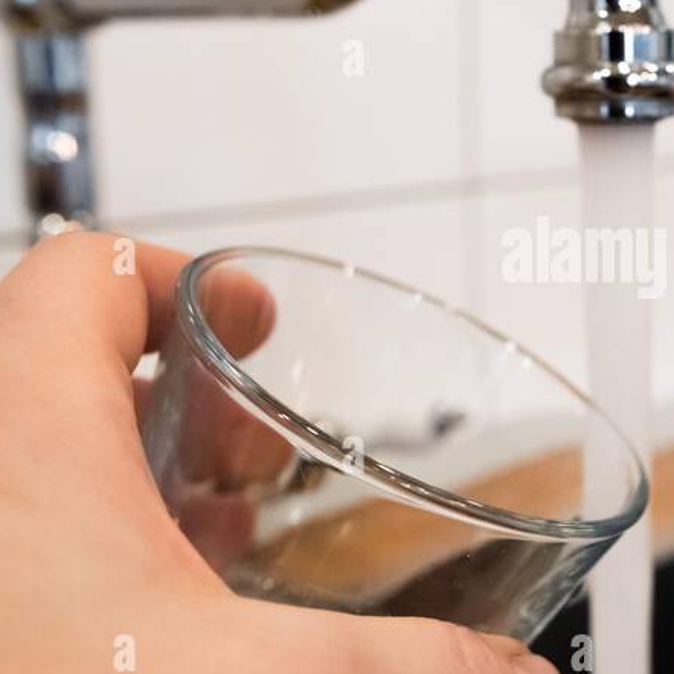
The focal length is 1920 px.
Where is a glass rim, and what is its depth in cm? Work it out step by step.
Pixel: (366, 462)
Edges: (176, 301), (632, 522)
Apparent size = sqrt((632 - 176)**2 + (522 - 301)**2) = 507 px
Physical size ~ 7.2 cm
Distance = focal length * physical size / apparent size = 1920 * 7.2 / 507 = 27.3 cm
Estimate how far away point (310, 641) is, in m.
0.27
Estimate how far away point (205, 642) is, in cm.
26.0
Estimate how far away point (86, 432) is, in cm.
28.4
